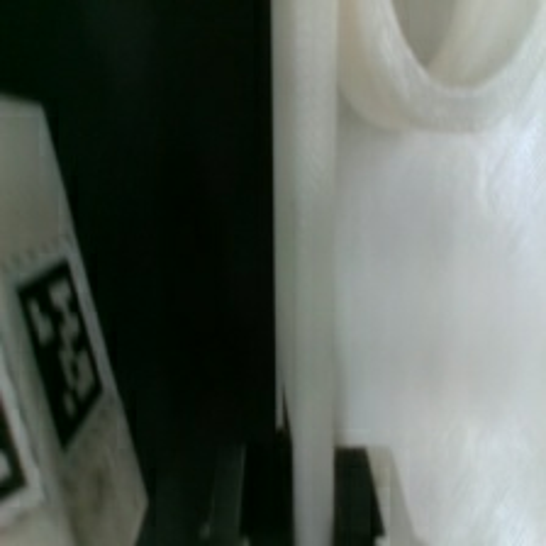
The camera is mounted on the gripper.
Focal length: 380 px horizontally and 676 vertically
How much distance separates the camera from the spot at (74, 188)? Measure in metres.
0.094 m
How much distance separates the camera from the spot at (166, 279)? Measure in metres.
0.097 m
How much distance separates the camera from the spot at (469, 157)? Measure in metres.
0.106 m
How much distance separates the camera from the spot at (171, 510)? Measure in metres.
0.103 m
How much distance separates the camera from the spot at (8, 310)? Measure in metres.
0.069 m
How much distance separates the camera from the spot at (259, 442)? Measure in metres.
0.102 m
